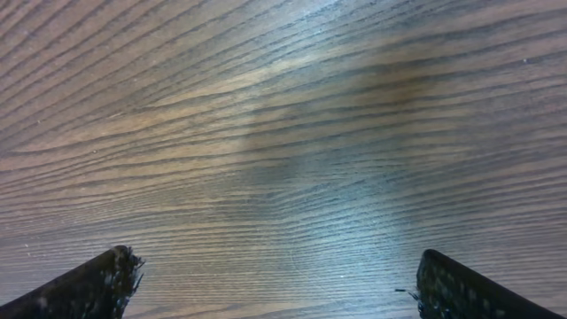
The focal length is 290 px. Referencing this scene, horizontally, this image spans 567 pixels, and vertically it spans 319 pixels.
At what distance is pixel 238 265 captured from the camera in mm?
210

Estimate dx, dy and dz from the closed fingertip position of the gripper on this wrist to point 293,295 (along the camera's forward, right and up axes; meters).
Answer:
(0.113, 0.010, -0.065)

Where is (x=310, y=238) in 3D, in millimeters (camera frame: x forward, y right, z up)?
(185, 19, -52)

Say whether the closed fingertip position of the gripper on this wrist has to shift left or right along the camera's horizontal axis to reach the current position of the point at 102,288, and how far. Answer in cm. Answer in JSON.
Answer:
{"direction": "left", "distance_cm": 4.7}

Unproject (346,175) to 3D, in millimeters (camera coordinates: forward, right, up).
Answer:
(163, 38, -10)

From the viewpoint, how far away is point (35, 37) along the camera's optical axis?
0.588 feet

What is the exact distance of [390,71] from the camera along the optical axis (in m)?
0.138

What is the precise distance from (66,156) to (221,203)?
0.125 m

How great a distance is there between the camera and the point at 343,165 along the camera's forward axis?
162 millimetres

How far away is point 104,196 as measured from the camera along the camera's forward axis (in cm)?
21.7

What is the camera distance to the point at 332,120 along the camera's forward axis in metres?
0.153

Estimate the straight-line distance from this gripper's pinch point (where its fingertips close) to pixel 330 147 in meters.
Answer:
0.081

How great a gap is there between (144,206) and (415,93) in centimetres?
19.3

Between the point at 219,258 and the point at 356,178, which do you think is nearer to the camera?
the point at 356,178

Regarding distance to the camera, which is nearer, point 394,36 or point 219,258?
point 394,36

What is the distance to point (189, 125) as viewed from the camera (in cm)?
17.6

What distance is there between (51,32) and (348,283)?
0.809ft

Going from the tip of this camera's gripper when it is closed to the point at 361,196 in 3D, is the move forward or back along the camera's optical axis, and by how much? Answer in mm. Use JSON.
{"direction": "forward", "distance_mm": 71}

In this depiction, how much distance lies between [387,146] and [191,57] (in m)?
0.117

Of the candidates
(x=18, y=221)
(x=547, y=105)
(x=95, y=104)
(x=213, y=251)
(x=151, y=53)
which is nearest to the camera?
(x=547, y=105)

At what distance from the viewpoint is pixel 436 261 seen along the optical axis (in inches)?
3.34

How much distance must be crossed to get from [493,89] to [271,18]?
0.359ft

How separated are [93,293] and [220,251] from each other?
141mm

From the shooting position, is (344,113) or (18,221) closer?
(344,113)

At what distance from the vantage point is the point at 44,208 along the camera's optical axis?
239 millimetres

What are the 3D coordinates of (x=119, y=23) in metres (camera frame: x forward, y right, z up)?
(0.162, -0.092, 0.077)

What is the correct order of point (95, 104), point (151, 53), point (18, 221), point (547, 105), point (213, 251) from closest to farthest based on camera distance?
point (547, 105) → point (151, 53) → point (95, 104) → point (213, 251) → point (18, 221)
